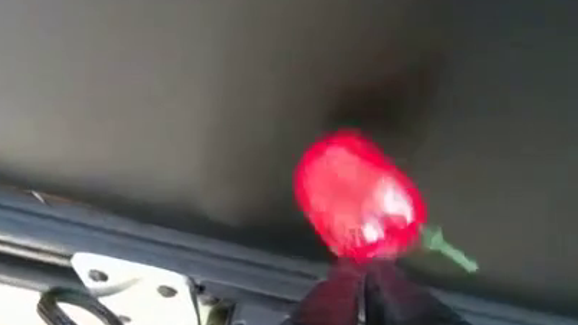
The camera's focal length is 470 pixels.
Q: Camera distance of pixel [421, 128], in centimeters? A rough figure will do. Format: JSON
A: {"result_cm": 13}
Q: Check if pixel [558, 225] is closer to camera than pixel [56, 255]. Format: JSON
A: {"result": true}
Q: What is the distance between the camera and pixel [416, 164], in centimeters? A rough figure will do. Format: JSON
A: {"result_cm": 15}
